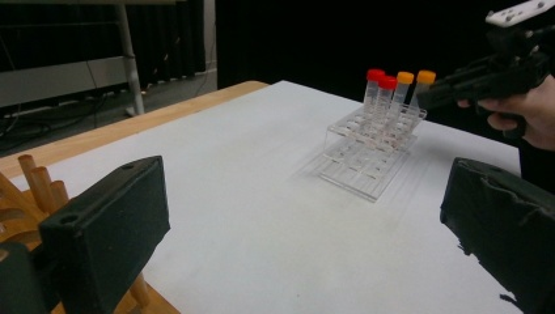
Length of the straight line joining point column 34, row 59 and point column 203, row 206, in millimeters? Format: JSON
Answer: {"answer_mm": 1911}
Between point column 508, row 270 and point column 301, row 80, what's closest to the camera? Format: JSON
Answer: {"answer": "point column 508, row 270"}
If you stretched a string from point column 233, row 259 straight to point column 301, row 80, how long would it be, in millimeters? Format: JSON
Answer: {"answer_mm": 1167}
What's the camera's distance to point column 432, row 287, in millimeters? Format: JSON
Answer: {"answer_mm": 245}
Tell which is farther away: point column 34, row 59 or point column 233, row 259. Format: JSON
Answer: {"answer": "point column 34, row 59"}
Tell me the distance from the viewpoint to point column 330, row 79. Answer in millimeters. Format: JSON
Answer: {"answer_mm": 1193}
